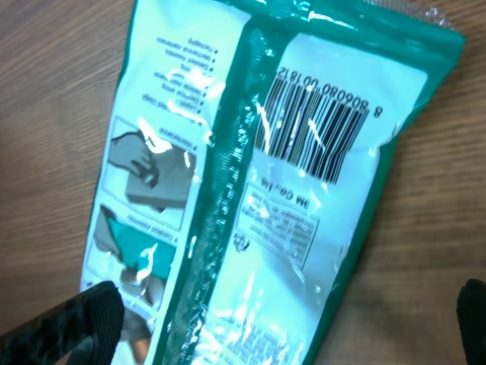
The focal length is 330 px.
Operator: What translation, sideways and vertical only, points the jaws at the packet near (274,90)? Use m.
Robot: Left 0.005 meters, up 0.050 meters.
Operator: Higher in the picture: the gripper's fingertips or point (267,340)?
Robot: The gripper's fingertips.
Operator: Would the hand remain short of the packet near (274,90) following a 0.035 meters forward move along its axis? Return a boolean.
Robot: True
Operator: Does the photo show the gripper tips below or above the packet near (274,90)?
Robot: Below.
